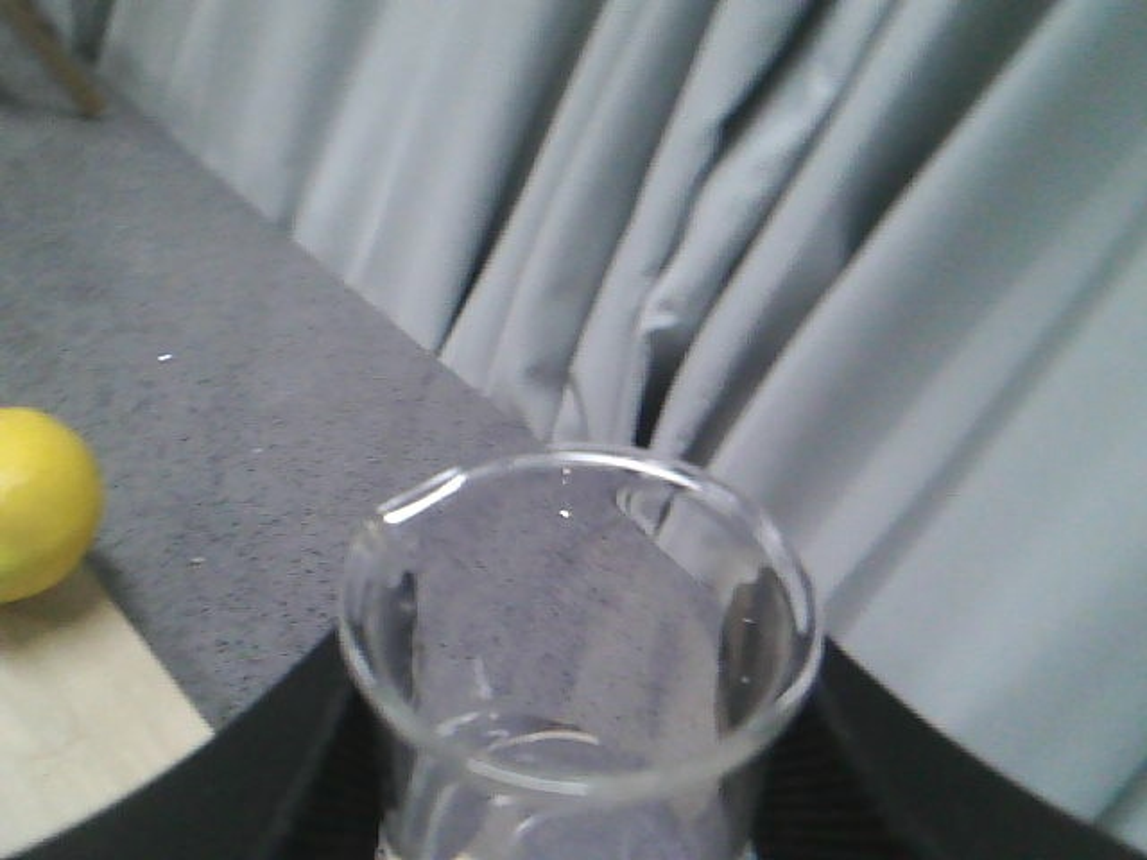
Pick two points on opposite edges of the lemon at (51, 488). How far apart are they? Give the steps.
Actual span ≈ 6.2 cm
Edge pixels: (51, 416), (51, 584)
Span in the image = 584 - 416 = 168 px
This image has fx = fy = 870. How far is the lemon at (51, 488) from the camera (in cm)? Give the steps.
Depth = focal length · actual span / span in the image = 870 · 6.2 / 168 = 32.1 cm
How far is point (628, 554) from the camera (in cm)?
11.2
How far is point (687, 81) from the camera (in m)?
0.517
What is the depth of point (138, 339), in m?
0.537
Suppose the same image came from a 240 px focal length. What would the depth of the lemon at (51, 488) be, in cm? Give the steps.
Depth = focal length · actual span / span in the image = 240 · 6.2 / 168 = 8.9 cm
